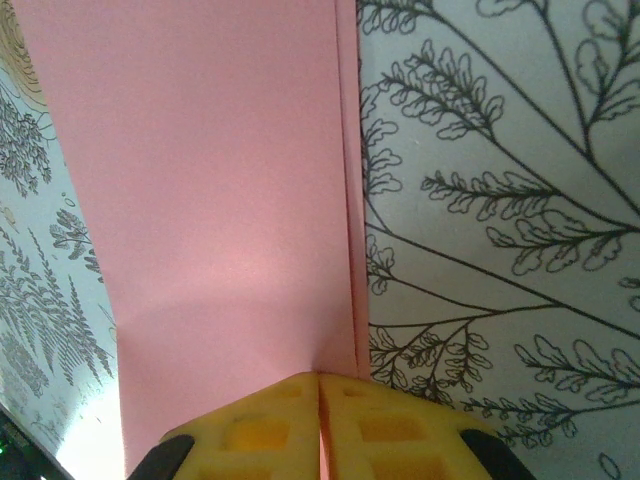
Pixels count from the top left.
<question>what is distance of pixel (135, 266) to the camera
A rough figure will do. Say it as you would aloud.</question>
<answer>twelve centimetres</answer>
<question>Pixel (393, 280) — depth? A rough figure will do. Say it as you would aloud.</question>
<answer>seven centimetres</answer>
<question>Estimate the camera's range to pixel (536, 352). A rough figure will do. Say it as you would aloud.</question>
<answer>six centimetres</answer>
